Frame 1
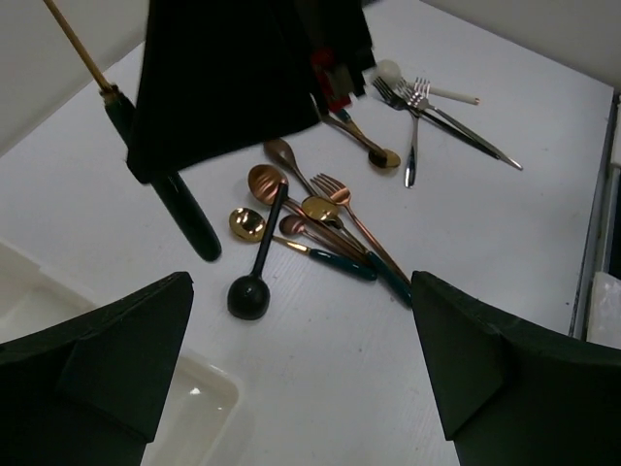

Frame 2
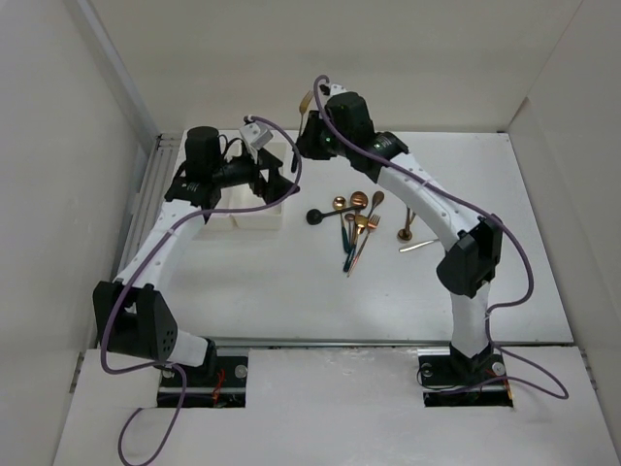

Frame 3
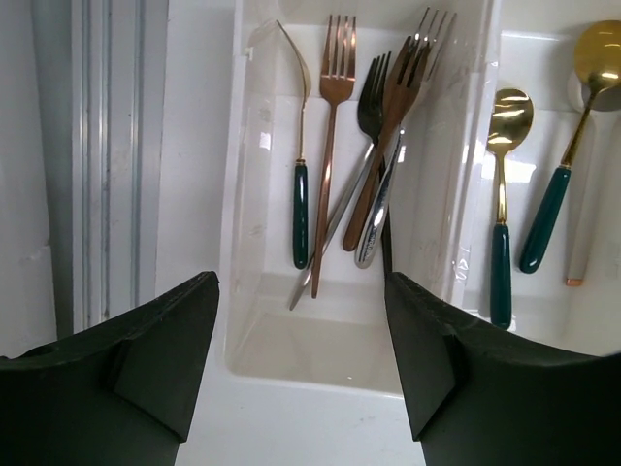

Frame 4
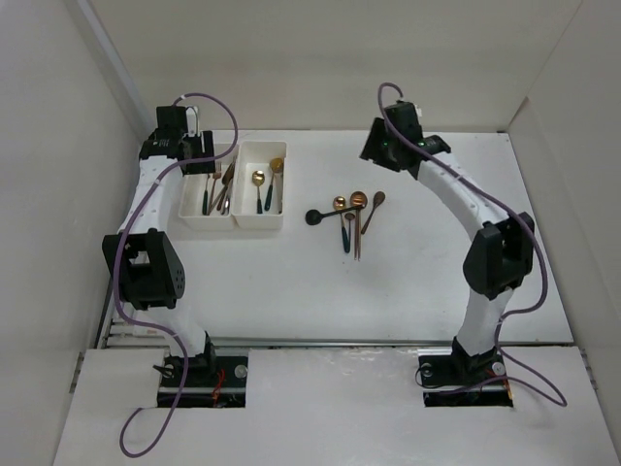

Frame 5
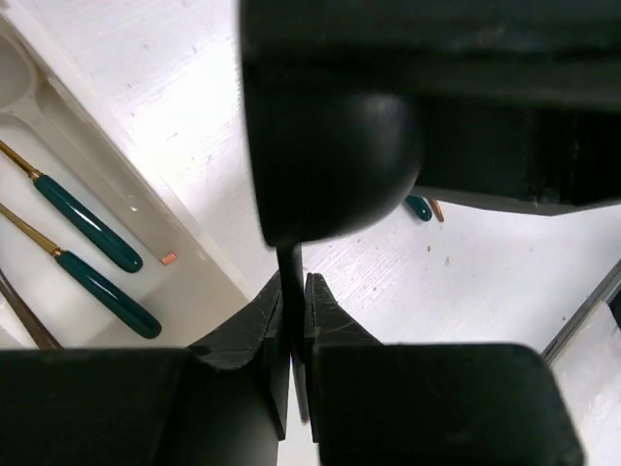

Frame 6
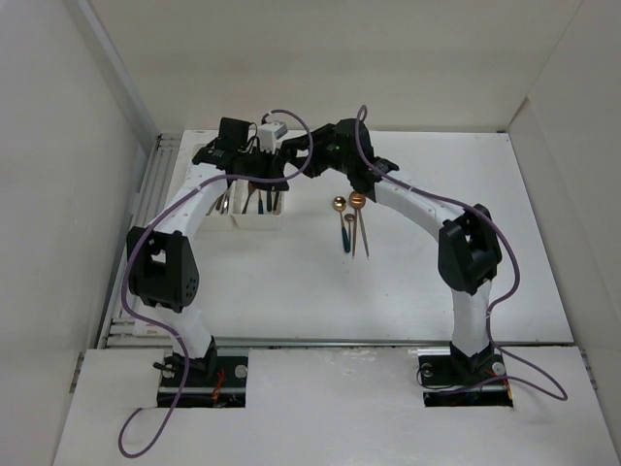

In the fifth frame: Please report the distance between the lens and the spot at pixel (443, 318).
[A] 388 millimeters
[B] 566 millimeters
[A] 388 millimeters
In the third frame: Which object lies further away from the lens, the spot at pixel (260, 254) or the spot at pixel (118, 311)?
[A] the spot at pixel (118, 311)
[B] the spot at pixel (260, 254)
[A] the spot at pixel (118, 311)
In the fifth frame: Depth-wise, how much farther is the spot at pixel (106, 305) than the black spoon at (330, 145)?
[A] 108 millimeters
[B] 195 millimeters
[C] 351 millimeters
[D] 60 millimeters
[B] 195 millimeters
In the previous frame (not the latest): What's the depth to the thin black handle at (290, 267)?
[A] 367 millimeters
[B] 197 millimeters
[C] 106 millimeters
[C] 106 millimeters
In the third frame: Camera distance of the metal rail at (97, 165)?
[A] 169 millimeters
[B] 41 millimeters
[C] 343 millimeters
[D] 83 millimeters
[C] 343 millimeters
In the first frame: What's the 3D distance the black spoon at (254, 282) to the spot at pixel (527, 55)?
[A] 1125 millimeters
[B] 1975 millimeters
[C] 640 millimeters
[C] 640 millimeters
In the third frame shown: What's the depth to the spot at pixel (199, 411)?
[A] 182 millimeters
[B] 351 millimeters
[B] 351 millimeters
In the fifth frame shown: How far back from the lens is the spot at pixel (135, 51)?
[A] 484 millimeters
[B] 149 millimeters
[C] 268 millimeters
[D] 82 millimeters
[C] 268 millimeters
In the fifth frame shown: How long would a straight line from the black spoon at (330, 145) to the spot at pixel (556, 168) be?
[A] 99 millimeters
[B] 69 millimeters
[B] 69 millimeters
